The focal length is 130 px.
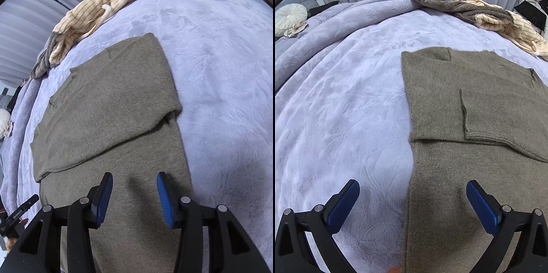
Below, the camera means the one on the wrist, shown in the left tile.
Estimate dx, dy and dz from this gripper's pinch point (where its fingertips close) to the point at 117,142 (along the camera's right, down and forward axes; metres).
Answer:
(-0.022, -0.035, 0.035)

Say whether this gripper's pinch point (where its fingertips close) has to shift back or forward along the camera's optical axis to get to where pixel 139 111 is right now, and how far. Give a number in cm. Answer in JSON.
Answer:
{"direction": "forward", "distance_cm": 2.8}

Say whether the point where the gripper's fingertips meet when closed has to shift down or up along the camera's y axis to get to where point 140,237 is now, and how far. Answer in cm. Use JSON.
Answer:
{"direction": "down", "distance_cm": 7.2}

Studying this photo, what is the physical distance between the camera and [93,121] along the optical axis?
0.199m

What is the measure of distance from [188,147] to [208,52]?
4.89 inches

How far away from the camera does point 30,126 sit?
427mm

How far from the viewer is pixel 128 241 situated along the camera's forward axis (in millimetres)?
120

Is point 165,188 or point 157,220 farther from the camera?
point 157,220

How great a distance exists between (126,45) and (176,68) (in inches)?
4.38

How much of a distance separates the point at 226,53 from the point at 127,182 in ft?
0.657

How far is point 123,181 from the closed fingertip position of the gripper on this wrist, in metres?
0.026

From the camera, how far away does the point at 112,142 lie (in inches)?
6.59

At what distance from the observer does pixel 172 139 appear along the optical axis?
126mm

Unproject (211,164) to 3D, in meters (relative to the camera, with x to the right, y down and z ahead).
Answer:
(0.070, 0.025, 0.104)

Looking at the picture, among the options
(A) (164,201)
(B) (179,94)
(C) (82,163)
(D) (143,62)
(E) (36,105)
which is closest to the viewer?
(A) (164,201)

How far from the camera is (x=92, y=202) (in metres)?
0.072

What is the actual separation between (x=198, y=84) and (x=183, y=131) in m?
0.058

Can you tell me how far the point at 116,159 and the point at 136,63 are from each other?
0.141m

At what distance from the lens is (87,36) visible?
0.312 m

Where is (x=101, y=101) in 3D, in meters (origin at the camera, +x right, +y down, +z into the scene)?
(-0.056, -0.057, 0.196)

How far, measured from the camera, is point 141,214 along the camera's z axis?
0.123m

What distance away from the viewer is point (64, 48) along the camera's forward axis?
343mm

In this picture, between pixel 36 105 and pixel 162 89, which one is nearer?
pixel 162 89

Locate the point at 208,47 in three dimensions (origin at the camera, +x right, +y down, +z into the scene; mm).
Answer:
(95, -118, 119)

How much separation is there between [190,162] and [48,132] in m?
0.341

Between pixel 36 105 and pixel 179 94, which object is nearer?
pixel 179 94

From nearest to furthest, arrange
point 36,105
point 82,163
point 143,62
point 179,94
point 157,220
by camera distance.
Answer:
point 157,220 < point 179,94 < point 143,62 < point 82,163 < point 36,105
